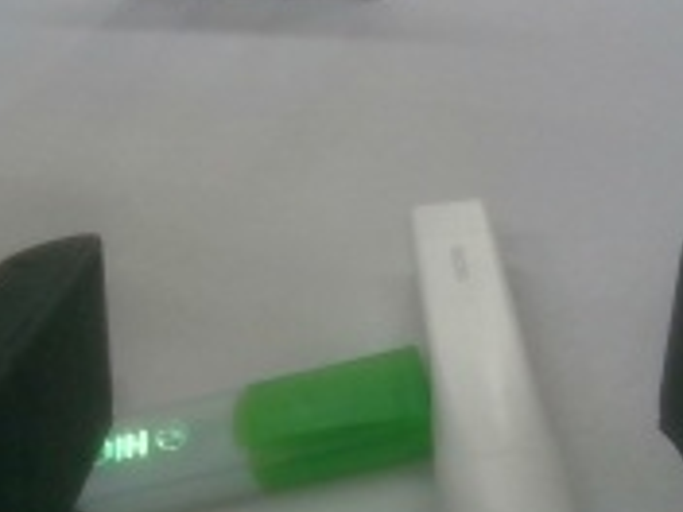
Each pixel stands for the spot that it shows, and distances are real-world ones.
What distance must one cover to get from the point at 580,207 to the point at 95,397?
0.515ft

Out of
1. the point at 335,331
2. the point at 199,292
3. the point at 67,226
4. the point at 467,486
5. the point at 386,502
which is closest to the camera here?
the point at 467,486

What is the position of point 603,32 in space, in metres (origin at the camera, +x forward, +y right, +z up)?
(0.263, 0.081, 0.070)

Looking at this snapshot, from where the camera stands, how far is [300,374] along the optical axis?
0.615 feet

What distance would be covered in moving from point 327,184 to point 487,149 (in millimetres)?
47

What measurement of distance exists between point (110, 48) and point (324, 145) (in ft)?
0.424

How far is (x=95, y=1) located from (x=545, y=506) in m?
0.314

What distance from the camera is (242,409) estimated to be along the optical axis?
0.185 meters

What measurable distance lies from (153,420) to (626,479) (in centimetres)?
10.0

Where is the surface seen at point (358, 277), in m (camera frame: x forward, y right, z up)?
(0.221, 0.004, -0.005)

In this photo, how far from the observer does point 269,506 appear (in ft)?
0.601

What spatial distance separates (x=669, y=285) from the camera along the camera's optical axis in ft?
0.639

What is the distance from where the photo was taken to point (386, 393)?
17.7 cm

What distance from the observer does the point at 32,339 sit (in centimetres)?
7.5

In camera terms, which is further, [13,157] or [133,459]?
[13,157]

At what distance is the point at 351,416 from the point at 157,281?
3.48 inches

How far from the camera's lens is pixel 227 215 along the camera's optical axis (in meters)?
0.251

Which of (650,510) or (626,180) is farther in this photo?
(626,180)

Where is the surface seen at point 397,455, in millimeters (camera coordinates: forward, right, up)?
(178, 12, -42)

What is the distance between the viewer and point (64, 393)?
0.081 m

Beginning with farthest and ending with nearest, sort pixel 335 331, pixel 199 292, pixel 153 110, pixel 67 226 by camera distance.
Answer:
pixel 153 110 → pixel 67 226 → pixel 199 292 → pixel 335 331

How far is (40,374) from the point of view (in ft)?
0.251

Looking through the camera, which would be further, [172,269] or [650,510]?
[172,269]
